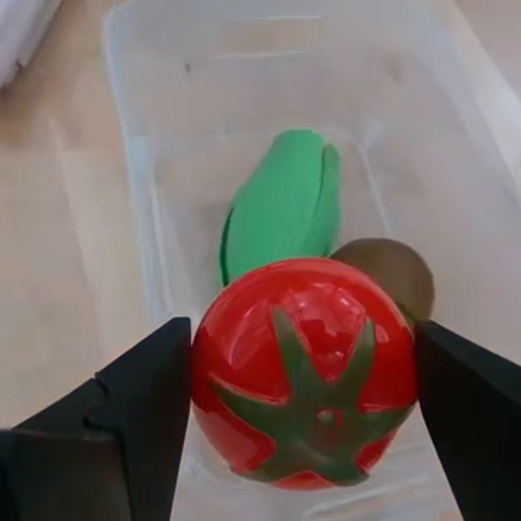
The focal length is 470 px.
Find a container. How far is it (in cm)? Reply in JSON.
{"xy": [235, 70], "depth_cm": 27.9}
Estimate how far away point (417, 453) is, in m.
0.209
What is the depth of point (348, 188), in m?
0.258
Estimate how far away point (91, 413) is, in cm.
6.4
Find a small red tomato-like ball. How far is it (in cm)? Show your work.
Location: (303, 345)
Edge pixels: (304, 259), (304, 488)
Apparent size = 488 - 259 = 229 px
Physical size ≈ 4.9 cm
Depth = focal length * physical size / apparent size = 470 * 4.9 / 229 = 10.1 cm
